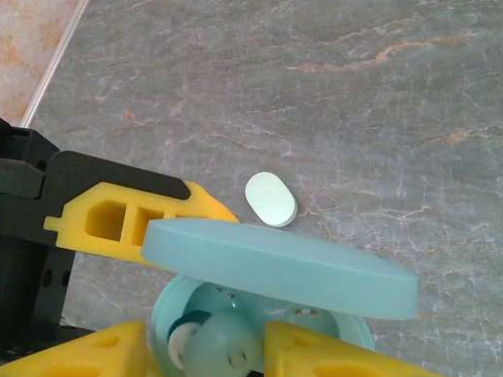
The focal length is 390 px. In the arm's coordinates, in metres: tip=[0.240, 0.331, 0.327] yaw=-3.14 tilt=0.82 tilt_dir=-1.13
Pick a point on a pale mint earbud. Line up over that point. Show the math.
Pale mint earbud: pixel (225, 350)
Where the gripper would land: (210, 338)
Gap right in the image ≈ 0.004 m
Gap up in the image ≈ -0.003 m
Image right, in the arm's axes = (cos(yaw), sin(yaw)) = (cos(-3.14), sin(-3.14)) = (-1.000, -0.002)
Image up, in the arm's axes = (-sin(yaw), cos(yaw)) = (0.002, -1.000)
Move = gap right × image right + gap up × image up = 0.004 × (-1.000, -0.002) + (-0.003) × (0.002, -1.000) = (-0.004, 0.003) m
New position = tip + move = (0.240, 0.331) + (-0.004, 0.003) = (0.236, 0.334) m
Distance to move = √((-0.004)² + 0.003²) = 0.005 m
Lined up already (within 0.02 m)? 0.005 < 0.02, so yes
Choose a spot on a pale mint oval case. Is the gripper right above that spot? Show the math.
Pale mint oval case: pixel (270, 199)
Where the gripper would land: (210, 338)
Gap right in the image ≈ -0.058 m, after correcting for the viewing angle (in raw pixels, the point is right of the landing spot)
Gap up in the image ≈ 0.107 m
Image right, in the arm's axes = (cos(yaw), sin(yaw)) = (cos(-3.14), sin(-3.14)) = (-1.000, -0.002)
Image up, in the arm's axes = (-sin(yaw), cos(yaw)) = (0.002, -1.000)
Move = gap right × image right + gap up × image up = -0.058 × (-1.000, -0.002) + 0.107 × (0.002, -1.000) = (0.058, -0.107) m
New position = tip + move = (0.240, 0.331) + (0.058, -0.107) = (0.298, 0.224) m
Distance to move = √(0.058² + (-0.107)²) = 0.122 m
Lined up (within 0.02 m)? 0.122 ≥ 0.02, so no
